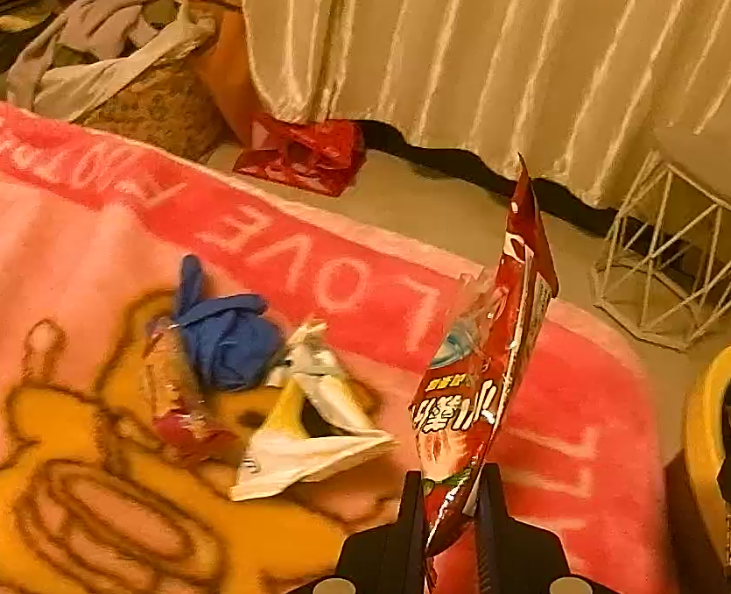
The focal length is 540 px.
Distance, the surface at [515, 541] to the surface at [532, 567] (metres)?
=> Approx. 0.008 metres
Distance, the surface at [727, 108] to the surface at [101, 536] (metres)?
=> Approx. 1.444 metres
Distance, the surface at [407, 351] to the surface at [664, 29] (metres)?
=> Approx. 1.183 metres
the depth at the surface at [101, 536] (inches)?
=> Approx. 7.4 inches
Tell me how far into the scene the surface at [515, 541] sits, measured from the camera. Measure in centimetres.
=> Approx. 8.5 centimetres
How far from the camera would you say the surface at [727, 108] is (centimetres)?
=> Approx. 106.3 centimetres
